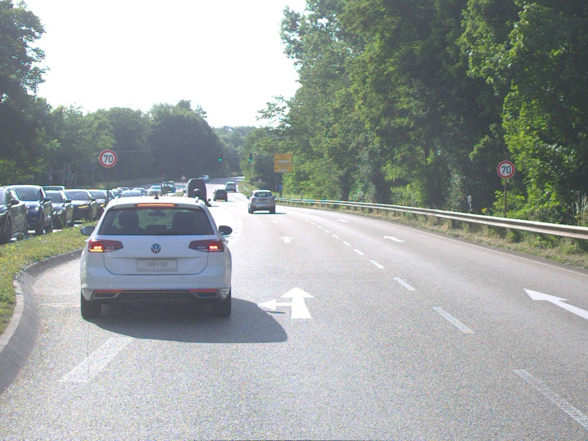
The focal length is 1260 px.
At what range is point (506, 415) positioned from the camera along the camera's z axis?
28.1 ft

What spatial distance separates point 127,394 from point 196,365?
5.19 ft

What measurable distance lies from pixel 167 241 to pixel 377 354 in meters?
2.99

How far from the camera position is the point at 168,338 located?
12.9 meters

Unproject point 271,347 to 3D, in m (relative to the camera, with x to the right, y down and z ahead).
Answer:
(-0.22, 1.22, 12.17)

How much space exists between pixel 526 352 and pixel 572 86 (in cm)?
2733

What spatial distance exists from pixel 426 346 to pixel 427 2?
46.7 m

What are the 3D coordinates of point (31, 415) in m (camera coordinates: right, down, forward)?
(-1.75, 1.29, 8.39)

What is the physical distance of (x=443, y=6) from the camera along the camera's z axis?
58.0 meters

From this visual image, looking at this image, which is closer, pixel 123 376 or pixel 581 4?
pixel 123 376

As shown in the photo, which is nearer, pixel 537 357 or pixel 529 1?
pixel 537 357

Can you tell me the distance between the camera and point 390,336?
43.3ft

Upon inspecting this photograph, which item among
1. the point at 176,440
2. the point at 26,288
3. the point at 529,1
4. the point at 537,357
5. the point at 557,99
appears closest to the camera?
the point at 176,440

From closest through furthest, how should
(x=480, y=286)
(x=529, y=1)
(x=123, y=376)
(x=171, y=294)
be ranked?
(x=123, y=376) < (x=171, y=294) < (x=480, y=286) < (x=529, y=1)

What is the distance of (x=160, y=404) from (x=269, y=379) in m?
1.48

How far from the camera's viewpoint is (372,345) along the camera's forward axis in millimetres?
12317

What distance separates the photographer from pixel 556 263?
2664cm

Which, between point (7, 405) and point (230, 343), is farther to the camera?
point (230, 343)

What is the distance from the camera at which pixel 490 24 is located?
47441 millimetres

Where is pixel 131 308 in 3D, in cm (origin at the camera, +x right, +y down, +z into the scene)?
(-178, 96, 1377)

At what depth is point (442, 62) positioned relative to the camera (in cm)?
5567

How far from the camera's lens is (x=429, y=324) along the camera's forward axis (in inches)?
569

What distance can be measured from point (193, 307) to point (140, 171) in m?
29.6
